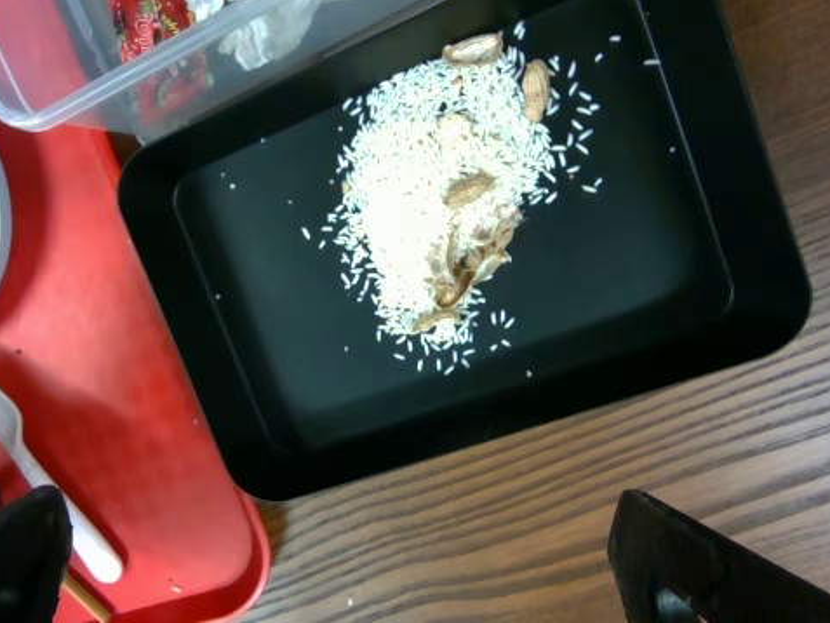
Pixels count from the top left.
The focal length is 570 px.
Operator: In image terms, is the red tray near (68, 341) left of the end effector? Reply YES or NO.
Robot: YES
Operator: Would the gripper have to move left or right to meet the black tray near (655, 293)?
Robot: right
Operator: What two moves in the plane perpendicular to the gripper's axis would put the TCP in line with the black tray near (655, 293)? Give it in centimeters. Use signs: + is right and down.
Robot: [15.1, 3.5]
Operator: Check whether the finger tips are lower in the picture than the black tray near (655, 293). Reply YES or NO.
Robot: YES
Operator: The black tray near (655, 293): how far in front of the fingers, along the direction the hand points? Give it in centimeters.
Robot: 17.9
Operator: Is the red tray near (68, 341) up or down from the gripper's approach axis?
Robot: down
